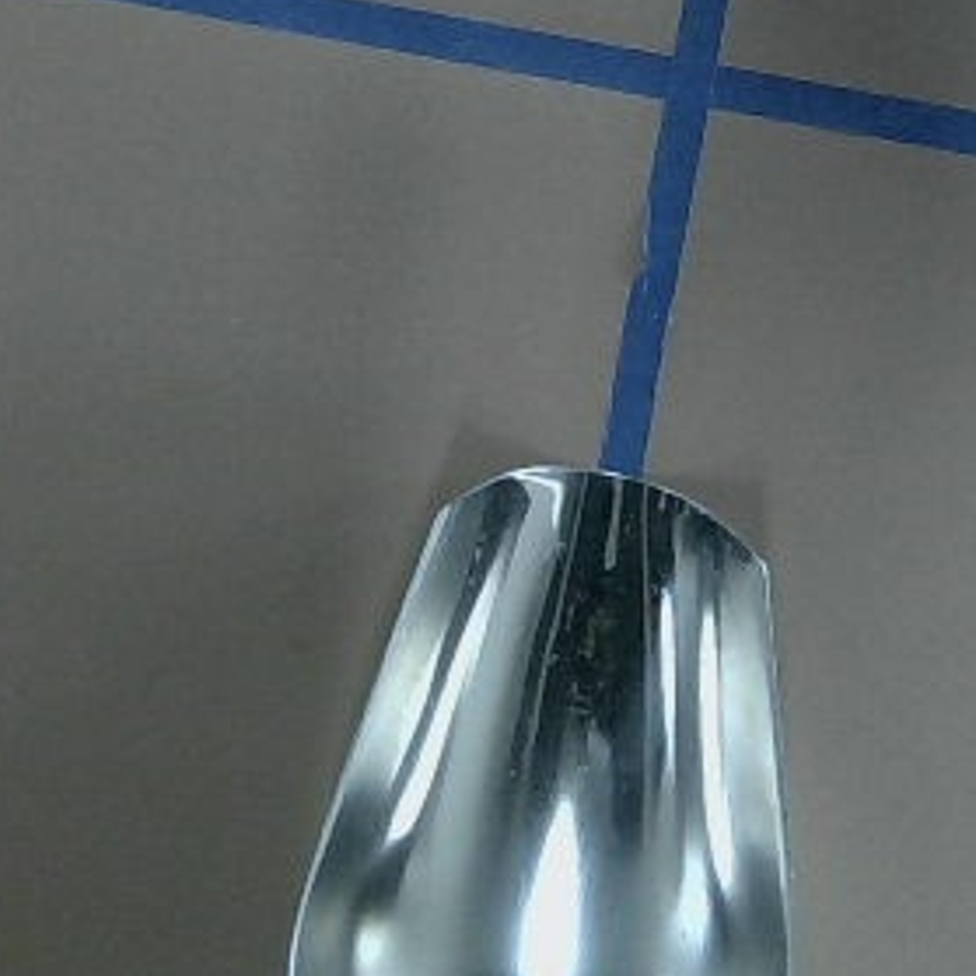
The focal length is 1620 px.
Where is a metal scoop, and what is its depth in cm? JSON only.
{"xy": [540, 932], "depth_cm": 31.9}
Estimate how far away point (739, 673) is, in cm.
33.8
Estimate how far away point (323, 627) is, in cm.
35.1
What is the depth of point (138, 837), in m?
0.347
